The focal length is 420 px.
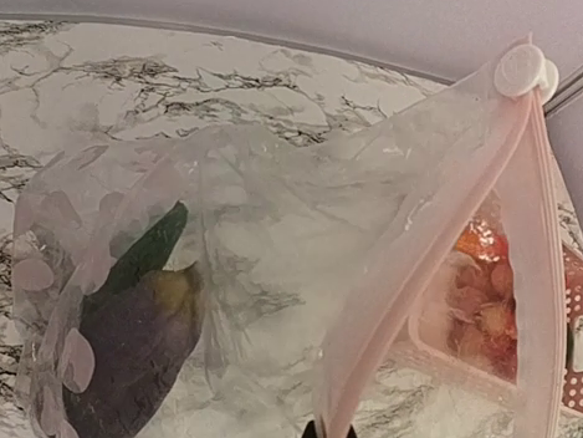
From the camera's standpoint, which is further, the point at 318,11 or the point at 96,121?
the point at 318,11

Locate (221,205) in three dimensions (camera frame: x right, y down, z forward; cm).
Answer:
(-6.2, -1.2, 37.2)

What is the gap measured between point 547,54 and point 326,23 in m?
0.398

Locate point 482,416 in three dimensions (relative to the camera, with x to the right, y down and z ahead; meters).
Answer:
(0.212, 0.223, 0.402)

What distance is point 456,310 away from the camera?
1.353 feet

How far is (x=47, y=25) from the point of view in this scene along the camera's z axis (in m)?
0.389

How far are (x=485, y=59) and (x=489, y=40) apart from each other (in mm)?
44

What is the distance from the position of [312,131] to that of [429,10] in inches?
9.63

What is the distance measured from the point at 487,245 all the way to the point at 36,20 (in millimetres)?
577

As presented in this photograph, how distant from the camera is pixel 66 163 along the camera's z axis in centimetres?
34.3

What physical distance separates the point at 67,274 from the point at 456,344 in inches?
14.65

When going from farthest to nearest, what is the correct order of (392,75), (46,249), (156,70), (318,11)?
1. (392,75)
2. (318,11)
3. (156,70)
4. (46,249)

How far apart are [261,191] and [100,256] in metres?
0.157

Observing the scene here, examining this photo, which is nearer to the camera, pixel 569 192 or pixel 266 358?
pixel 266 358

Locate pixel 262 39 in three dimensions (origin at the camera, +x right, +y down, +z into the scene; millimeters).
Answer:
(-39, -230, 505)

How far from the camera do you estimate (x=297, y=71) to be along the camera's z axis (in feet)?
1.625

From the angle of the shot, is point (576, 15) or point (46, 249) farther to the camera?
point (576, 15)

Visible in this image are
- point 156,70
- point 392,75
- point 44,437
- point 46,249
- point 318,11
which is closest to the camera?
point 44,437

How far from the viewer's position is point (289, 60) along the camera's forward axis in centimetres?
49.8

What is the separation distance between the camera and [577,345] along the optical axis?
442 mm

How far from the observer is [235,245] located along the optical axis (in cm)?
36.4

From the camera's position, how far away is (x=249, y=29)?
502 millimetres

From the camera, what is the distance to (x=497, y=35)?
0.545m
